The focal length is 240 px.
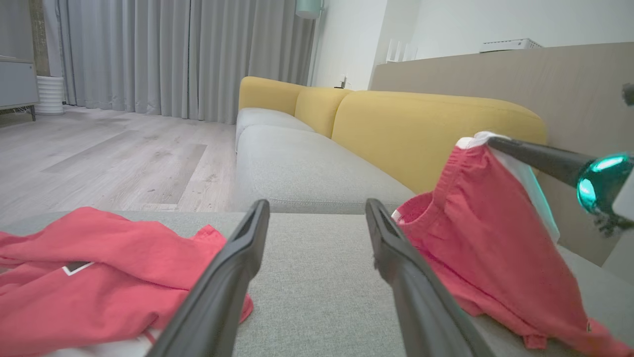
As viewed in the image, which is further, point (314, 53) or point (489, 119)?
point (314, 53)

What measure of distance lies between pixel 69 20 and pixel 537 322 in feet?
13.933

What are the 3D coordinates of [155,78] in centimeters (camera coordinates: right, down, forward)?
(-203.3, -139.6, 295.4)

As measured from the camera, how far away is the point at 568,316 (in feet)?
0.716

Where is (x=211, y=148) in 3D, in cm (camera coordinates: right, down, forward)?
(-92.4, -36.5, 209.2)

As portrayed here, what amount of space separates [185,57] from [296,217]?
3.468 m

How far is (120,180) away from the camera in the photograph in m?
1.249

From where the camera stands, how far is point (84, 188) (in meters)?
1.105

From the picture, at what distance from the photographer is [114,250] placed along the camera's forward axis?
0.199m

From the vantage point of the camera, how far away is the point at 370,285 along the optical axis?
0.287m

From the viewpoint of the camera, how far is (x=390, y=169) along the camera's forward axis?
102.4cm

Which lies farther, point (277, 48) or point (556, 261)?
point (277, 48)

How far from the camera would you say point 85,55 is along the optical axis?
2.639 metres

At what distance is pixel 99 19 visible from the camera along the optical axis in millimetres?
2561

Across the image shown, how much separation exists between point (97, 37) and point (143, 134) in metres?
1.650

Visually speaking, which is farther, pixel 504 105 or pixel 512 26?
pixel 512 26

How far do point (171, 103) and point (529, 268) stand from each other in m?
3.769

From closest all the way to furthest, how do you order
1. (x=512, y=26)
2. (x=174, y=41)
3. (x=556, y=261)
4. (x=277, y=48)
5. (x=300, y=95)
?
(x=556, y=261) → (x=512, y=26) → (x=300, y=95) → (x=174, y=41) → (x=277, y=48)

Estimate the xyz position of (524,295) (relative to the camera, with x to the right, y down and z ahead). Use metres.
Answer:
(0.207, 0.106, 0.234)

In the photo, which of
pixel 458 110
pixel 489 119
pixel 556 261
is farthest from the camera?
pixel 458 110

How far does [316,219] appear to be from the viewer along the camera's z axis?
43.6 cm

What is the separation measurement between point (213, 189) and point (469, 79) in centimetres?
138.8

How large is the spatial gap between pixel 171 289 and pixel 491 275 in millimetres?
312
